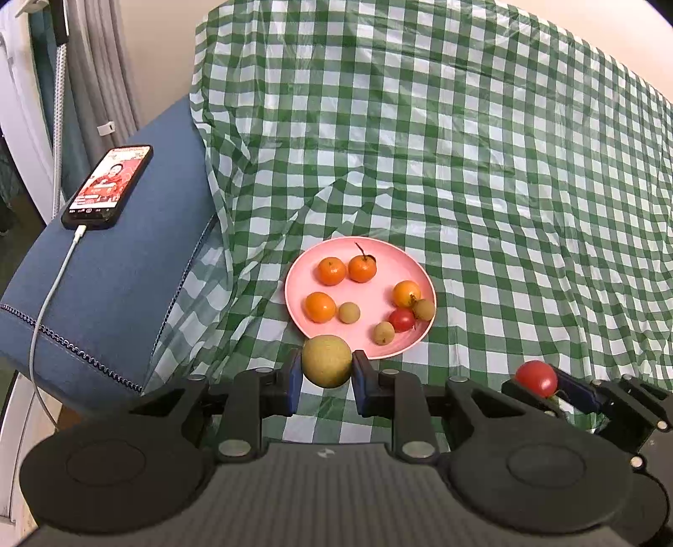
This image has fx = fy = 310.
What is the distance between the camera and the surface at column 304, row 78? about 21.0 inches
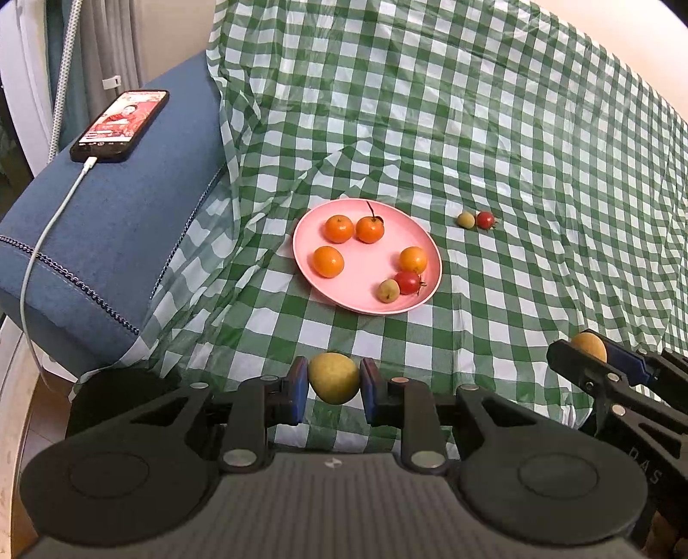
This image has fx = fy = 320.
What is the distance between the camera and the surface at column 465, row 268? about 17.6 inches
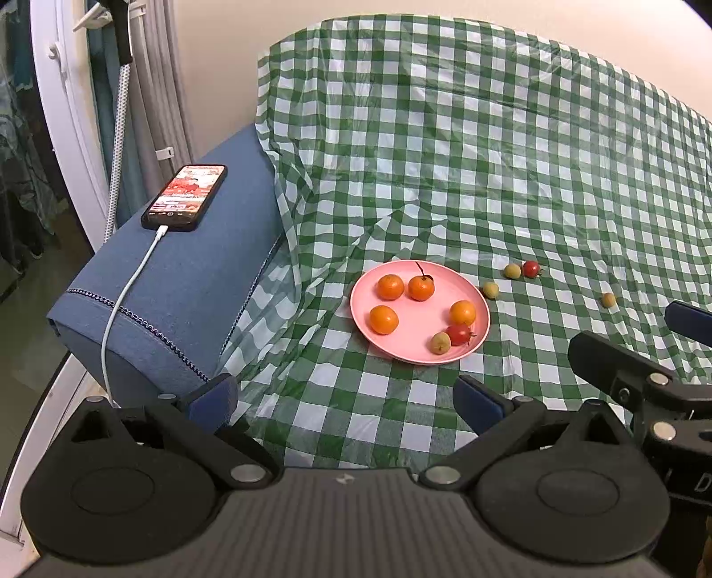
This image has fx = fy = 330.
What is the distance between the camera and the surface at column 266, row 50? about 23.2 inches
